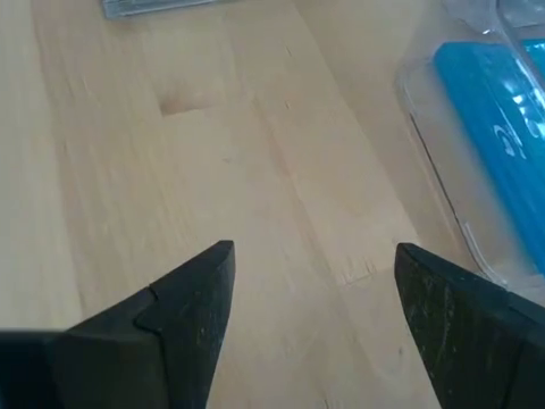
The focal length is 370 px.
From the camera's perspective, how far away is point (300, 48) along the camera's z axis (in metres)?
0.209

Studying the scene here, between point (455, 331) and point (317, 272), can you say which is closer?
point (455, 331)

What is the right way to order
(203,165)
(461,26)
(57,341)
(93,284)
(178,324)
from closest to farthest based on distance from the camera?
(57,341) < (178,324) < (93,284) < (203,165) < (461,26)

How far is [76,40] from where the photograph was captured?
0.614ft

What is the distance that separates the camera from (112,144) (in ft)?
0.543

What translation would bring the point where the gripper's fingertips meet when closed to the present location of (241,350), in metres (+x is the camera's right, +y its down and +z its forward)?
(-0.025, 0.036, 0.029)

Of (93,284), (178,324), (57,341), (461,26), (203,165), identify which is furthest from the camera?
(461,26)

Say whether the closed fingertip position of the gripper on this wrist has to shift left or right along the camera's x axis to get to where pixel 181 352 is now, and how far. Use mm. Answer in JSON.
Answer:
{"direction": "left", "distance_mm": 30}

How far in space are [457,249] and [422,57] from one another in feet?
0.405

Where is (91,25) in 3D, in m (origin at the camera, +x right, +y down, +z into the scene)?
(-0.094, -0.093, 0.192)

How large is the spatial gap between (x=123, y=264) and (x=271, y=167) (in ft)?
0.250

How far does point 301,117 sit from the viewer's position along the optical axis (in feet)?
0.617

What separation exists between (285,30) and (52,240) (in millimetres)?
164

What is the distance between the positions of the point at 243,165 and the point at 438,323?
0.370ft

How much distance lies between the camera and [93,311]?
13.6 centimetres

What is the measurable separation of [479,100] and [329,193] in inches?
4.10

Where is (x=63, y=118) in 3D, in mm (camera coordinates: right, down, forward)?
(-94, -39, 167)

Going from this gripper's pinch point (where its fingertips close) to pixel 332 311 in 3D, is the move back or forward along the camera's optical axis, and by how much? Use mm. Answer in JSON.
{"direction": "forward", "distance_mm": 40}

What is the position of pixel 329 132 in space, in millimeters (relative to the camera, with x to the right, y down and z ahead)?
(29, -37, 187)

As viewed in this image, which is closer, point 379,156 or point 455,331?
point 455,331

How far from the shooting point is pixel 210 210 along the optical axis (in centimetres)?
15.9

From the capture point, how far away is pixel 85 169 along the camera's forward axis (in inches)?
6.24

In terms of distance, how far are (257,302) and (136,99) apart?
0.112 metres

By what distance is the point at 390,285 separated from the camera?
157 millimetres

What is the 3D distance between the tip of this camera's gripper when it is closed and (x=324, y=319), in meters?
0.047

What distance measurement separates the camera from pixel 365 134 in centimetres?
19.0
